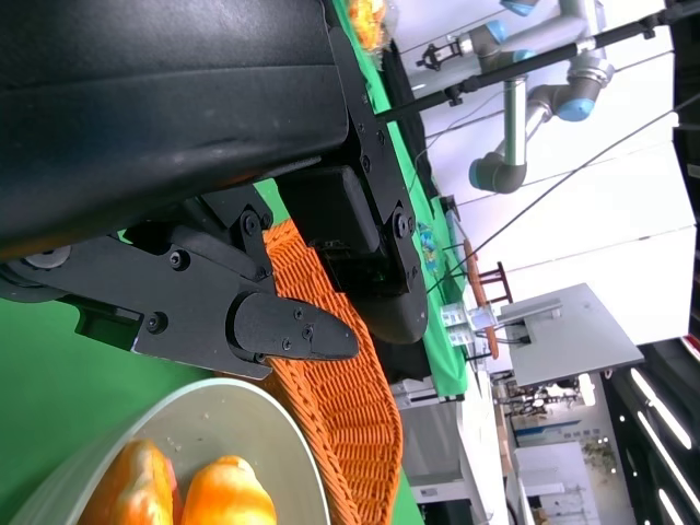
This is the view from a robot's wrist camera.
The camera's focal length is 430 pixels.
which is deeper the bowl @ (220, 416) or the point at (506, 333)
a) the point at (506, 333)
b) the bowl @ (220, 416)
a

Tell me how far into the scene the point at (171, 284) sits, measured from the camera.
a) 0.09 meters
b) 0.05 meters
a

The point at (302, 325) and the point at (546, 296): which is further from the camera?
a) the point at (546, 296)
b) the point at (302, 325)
a

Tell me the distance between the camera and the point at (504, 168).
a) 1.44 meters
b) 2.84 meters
a

